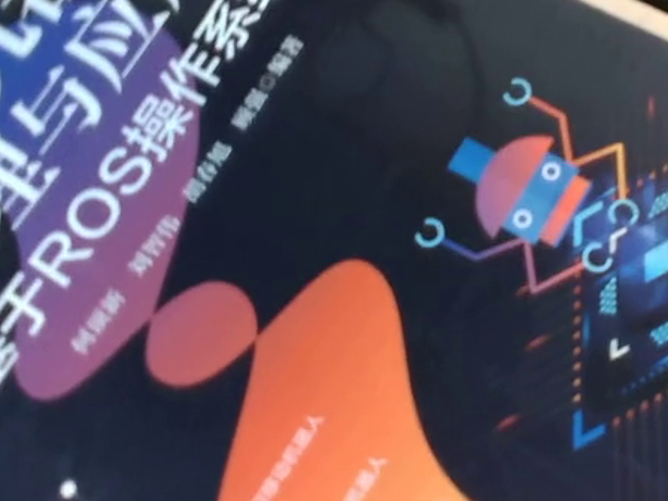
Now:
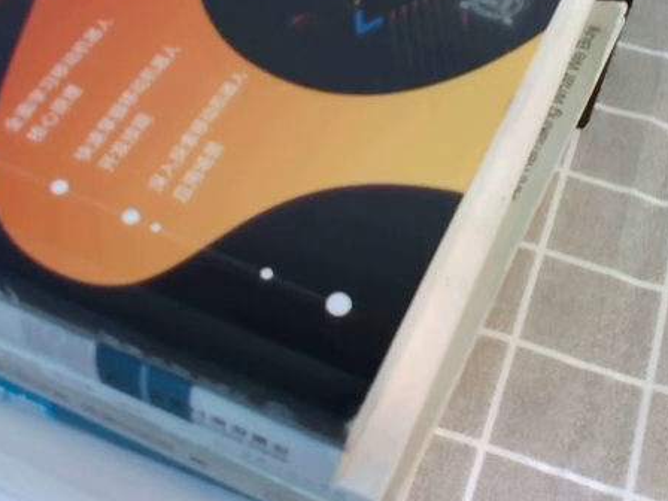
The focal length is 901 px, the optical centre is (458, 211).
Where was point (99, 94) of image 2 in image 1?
out of view
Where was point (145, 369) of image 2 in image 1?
out of view
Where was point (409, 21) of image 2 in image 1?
[635, 434]
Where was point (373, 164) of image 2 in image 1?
out of view
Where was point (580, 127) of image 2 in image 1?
out of view
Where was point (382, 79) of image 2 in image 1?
out of view
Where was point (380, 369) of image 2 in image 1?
out of view
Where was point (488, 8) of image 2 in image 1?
out of view
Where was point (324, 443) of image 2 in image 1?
out of view
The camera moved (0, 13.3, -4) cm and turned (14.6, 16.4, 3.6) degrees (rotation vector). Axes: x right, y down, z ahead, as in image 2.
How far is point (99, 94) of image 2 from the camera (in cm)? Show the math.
Match in image 1: out of view, so can't triangulate
Depth ≈ 18.7 cm
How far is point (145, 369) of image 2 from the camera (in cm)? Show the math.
Match in image 1: out of view, so can't triangulate
Depth ≈ 16.8 cm
